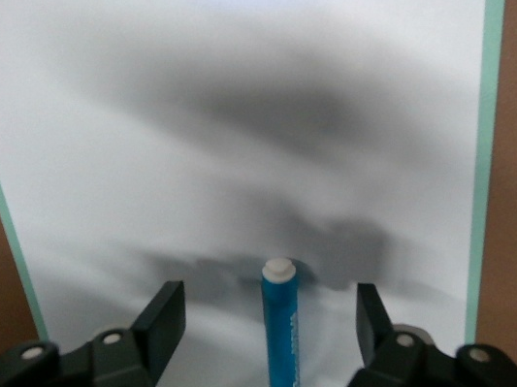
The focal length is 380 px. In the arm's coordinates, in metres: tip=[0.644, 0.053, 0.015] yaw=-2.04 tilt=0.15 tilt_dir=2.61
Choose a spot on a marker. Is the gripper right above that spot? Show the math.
Marker: pixel (281, 332)
Spot straight below the gripper: (273, 295)
Error right in the picture ≈ 0.002 m
Error up in the picture ≈ -0.020 m
Picture right, in the arm's axes = (cos(yaw), sin(yaw)) = (cos(-2.04), sin(-2.04)) = (-0.452, -0.892)
Picture up, in the arm's axes = (-sin(yaw), cos(yaw)) = (0.892, -0.452)
Move = error right * picture right + error up * picture up = 0.002 * (-0.452, -0.892) + (-0.020) * (0.892, -0.452) = (-0.019, 0.007) m
Goal = tip + move = (0.644, 0.053) + (-0.019, 0.007) = (0.625, 0.060) m
Length of the move = sqrt((-0.019)^2 + 0.007^2) = 0.02025 m
Lined up (within 0.02 m)? 0.02025 >= 0.02, so no
